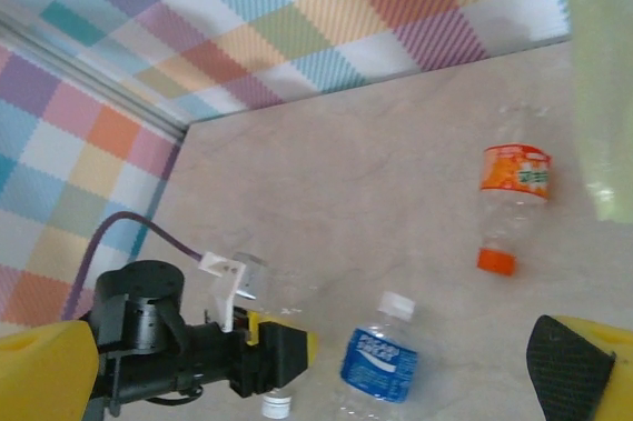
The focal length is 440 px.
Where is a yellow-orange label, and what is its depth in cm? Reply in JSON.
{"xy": [514, 167], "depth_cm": 37.3}
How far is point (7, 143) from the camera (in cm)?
75.5
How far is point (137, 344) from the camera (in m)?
0.352
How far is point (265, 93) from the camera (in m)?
0.749
